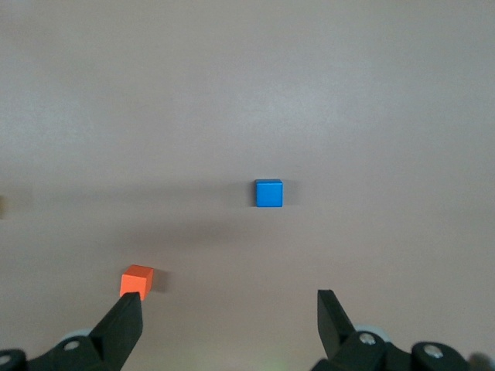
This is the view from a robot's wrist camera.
What's the distance from my viewpoint to the orange-red cube located at (138,277)? Approximately 59.8 cm.
depth of the blue block located at (268,188) Approximately 57.0 cm.
Does the blue block located at (268,188) fit in 3.9 cm of space side to side? No.
What distance is there between the orange-red cube located at (138,277) and the blue block located at (268,188)? Approximately 31.7 cm.
